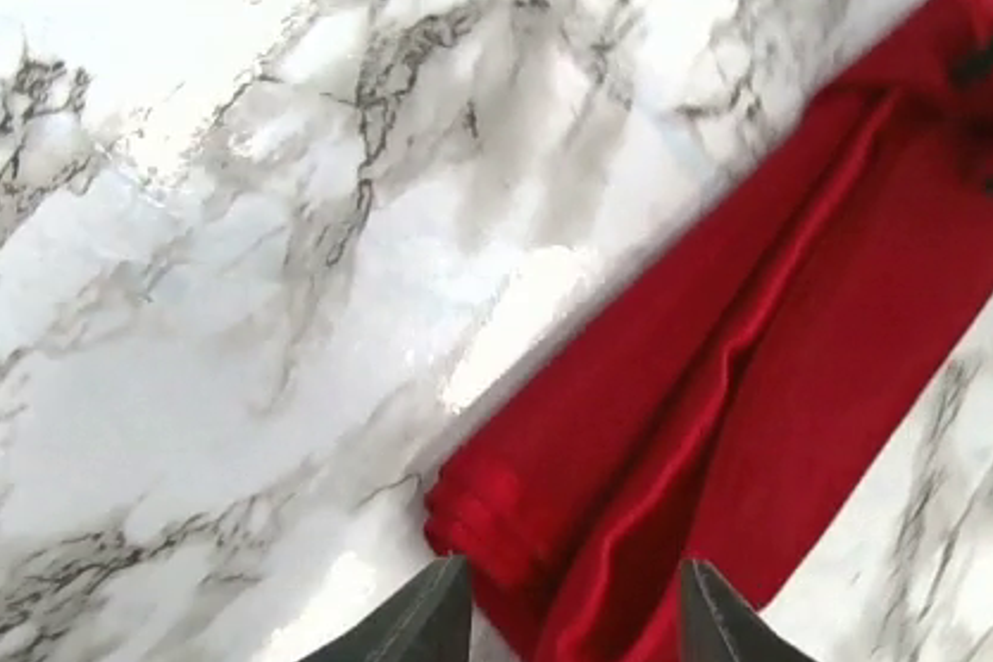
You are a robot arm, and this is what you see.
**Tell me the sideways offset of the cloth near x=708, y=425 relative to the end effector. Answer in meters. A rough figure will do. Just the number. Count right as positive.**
0.03

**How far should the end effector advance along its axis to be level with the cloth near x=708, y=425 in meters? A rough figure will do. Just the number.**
0.08

